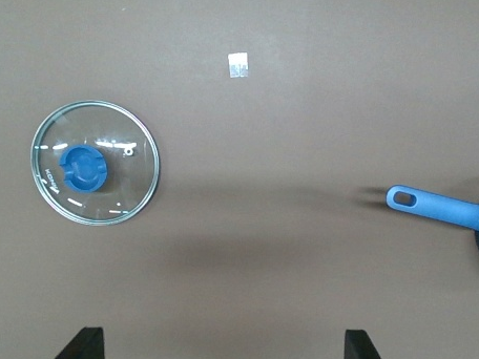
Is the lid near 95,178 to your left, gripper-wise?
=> yes
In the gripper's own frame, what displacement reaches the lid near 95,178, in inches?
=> You'd move 7.4 in left, 1.4 in up and 13.9 in forward.
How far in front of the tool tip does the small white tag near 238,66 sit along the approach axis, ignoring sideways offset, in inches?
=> 15.5 in ahead.
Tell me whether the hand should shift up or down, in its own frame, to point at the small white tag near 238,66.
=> It's up.
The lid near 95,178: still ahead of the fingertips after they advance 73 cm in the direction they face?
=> no
